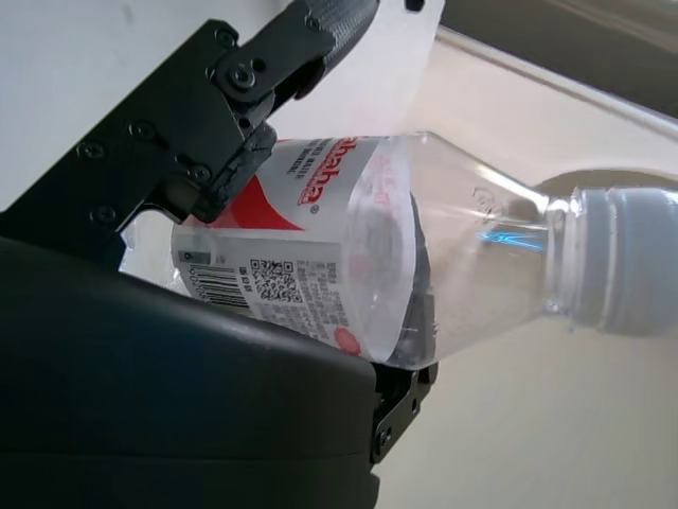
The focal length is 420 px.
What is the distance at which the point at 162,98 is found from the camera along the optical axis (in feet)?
0.244

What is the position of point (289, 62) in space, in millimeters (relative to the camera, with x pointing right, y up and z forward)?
(-12, 40, 85)

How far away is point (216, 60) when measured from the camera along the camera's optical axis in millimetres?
79

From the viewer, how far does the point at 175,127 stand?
75mm

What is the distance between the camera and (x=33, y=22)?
18.0 cm

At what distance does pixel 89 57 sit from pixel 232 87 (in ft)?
0.603

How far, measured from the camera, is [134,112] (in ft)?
0.236

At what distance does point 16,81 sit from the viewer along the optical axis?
0.186 m

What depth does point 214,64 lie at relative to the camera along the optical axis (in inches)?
3.12

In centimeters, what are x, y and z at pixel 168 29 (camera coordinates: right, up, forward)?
(-10.6, 13.5, 24.6)

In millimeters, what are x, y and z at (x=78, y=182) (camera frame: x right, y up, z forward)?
(-44, 12, 67)

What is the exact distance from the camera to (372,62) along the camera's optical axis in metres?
0.637

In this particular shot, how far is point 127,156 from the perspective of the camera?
0.071m
